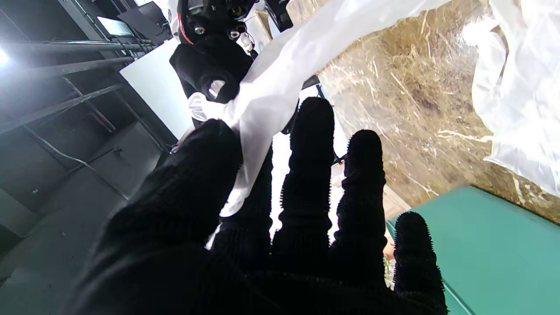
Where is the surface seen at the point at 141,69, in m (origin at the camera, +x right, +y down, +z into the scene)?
(-1.775, -1.143, 2.961)

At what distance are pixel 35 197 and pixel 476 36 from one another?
3.341 m

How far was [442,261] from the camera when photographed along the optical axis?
0.288 m

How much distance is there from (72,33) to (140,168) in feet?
6.984

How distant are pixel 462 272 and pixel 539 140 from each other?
0.158 m

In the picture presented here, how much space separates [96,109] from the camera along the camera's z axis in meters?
3.290

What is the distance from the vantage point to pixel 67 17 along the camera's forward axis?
10.776 feet

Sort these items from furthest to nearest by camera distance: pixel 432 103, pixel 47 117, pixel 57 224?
pixel 47 117 > pixel 57 224 > pixel 432 103

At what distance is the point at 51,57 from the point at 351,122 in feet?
12.787

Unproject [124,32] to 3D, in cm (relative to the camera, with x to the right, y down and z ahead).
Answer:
(-207.9, -168.4, 308.4)

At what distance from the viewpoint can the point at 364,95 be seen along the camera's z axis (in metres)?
0.557

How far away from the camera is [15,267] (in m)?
1.829

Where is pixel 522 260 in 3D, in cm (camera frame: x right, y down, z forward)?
(25.4, 10.5, 24.8)

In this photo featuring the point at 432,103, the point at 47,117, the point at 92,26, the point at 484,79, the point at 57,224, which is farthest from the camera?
the point at 92,26

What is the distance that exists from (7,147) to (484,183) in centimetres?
348.7

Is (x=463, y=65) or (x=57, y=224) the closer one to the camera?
(x=463, y=65)

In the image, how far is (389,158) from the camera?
0.620 metres

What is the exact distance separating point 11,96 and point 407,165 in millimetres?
3586

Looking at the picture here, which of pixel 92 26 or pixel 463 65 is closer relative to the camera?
pixel 463 65

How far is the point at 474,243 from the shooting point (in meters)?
0.288

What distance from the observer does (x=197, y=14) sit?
0.708 ft

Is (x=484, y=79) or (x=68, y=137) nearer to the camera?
(x=484, y=79)

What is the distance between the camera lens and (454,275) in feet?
0.875
